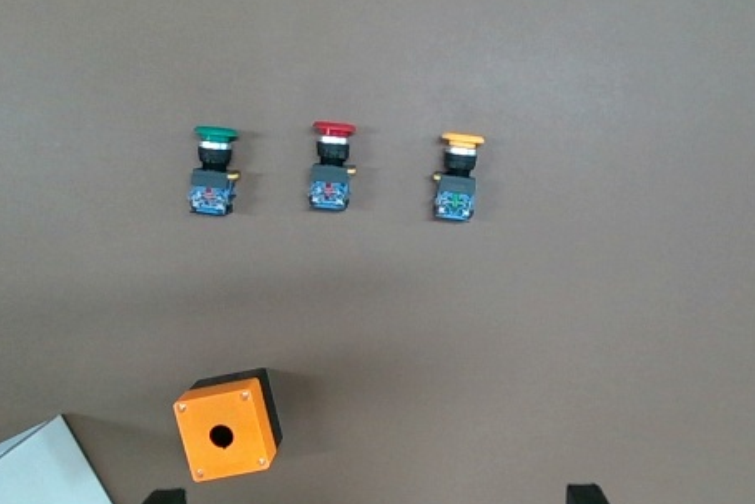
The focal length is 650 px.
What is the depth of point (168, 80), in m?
0.587
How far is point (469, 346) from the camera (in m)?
0.628
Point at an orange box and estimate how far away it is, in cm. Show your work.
Position in the image: (225, 415)
Edge pixels: (182, 437), (277, 413)
Apparent size = sqrt((277 - 182)^2 + (437 - 413)^2) = 98 px
Physical size ≈ 8.7 cm
Distance from the camera = focal length * physical size / apparent size = 650 * 8.7 / 98 = 57.7 cm
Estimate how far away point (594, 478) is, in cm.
65.0
